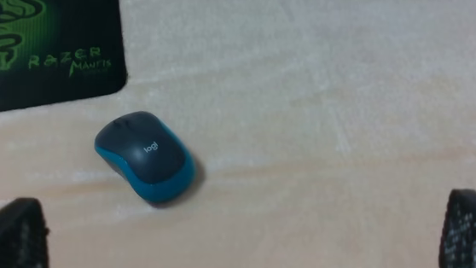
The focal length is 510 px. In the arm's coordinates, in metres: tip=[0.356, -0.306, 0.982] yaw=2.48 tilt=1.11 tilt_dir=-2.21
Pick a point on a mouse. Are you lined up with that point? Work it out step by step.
Mouse: pixel (144, 154)
Going straight down, the gripper lands: below the image
Offset right in the image ≈ -0.073 m
Offset up in the image ≈ 0.175 m
Image right, in the arm's axes = (cos(yaw), sin(yaw)) = (cos(2.48), sin(2.48)) = (-0.789, 0.614)
Image up, in the arm's axes = (-sin(yaw), cos(yaw)) = (-0.614, -0.789)
Move = offset right · image right + offset up · image up = -0.073 · (-0.789, 0.614) + 0.175 · (-0.614, -0.789) = (-0.050, -0.183) m
Goal = tip + move = (0.356, -0.306) + (-0.050, -0.183) = (0.306, -0.489) m
Length of the move = √((-0.050)² + (-0.183)²) = 0.190 m
Lined up (within 0.02 m)? 0.190 ≥ 0.02, so no
